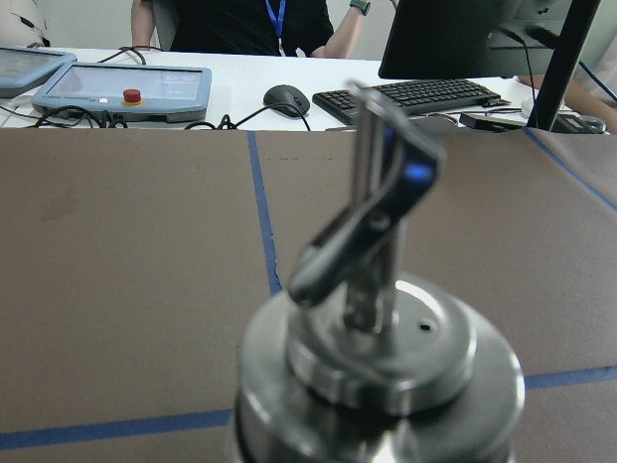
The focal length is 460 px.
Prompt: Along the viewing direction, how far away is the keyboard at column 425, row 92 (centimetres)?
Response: about 103.5cm

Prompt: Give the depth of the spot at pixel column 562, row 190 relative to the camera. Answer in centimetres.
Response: about 54.9cm

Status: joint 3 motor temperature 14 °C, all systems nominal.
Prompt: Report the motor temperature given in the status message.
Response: 14 °C

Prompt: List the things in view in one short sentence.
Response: There is a shiny metal cylindrical part, a brown surface with blue lines, a keyboard, a mouse, a monitor, cables, a control panel with a red button, and parts of people.

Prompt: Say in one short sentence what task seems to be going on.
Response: No clear task can be made out; the camera just faces a metal fitting above a taped-off brown surface.

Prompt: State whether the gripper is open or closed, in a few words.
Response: Can't tell, no jaws clearly visible

